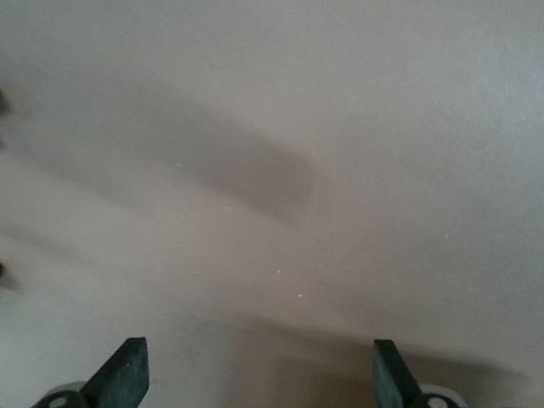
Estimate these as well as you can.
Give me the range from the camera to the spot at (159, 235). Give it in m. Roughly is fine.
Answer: 0.28 m
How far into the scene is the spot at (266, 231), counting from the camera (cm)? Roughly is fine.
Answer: 26 cm
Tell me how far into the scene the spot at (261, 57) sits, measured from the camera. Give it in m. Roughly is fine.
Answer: 0.22 m
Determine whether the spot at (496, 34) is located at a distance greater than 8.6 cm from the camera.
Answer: Yes
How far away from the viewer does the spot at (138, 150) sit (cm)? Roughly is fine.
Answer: 25 cm
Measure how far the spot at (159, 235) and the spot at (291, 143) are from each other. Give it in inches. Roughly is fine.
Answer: 5 in
